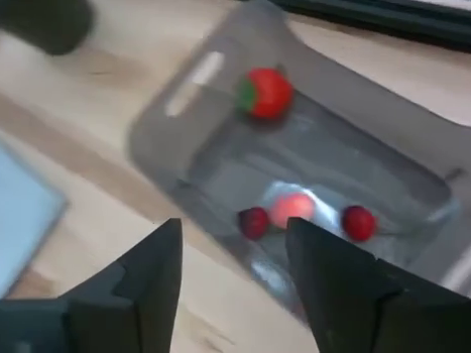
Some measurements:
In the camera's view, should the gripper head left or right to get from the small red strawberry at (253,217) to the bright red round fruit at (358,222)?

right

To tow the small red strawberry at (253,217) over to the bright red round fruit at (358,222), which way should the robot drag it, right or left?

right

